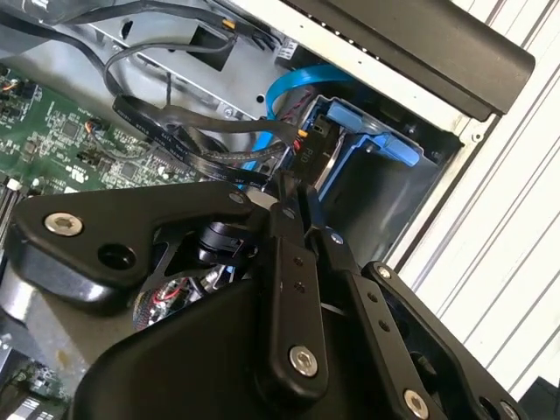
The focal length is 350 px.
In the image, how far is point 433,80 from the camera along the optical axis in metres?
0.146

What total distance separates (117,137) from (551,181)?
398 millimetres

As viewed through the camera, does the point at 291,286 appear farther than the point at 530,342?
No

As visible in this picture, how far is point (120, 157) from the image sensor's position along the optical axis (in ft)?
0.966

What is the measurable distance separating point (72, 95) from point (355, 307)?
31.6 centimetres

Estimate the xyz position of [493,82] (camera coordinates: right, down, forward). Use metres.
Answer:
(0.091, -0.053, 0.146)

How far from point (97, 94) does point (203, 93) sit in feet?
0.307

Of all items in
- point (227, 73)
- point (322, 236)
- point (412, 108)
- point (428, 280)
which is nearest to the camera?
point (322, 236)

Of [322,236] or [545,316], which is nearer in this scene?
[322,236]

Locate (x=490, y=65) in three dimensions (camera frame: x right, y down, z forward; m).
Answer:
(0.090, -0.061, 0.145)

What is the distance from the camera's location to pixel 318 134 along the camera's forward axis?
0.552 ft

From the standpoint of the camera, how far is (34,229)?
2.59 inches

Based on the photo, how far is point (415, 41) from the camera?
0.142 m

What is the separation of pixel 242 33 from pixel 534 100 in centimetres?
27.5

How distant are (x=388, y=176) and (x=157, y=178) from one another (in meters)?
0.193

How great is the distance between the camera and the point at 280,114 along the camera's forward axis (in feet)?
0.641

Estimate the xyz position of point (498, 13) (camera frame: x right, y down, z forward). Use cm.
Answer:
(18.5, -16.4, 28.8)

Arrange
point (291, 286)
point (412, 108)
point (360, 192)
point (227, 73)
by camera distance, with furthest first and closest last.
1. point (360, 192)
2. point (227, 73)
3. point (412, 108)
4. point (291, 286)

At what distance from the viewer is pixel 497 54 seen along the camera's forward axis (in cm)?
14.6

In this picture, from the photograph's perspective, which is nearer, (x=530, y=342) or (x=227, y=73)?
(x=227, y=73)

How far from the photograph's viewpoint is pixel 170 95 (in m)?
0.294

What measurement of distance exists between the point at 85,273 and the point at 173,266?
0.038 m

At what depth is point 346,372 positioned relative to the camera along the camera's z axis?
76 millimetres
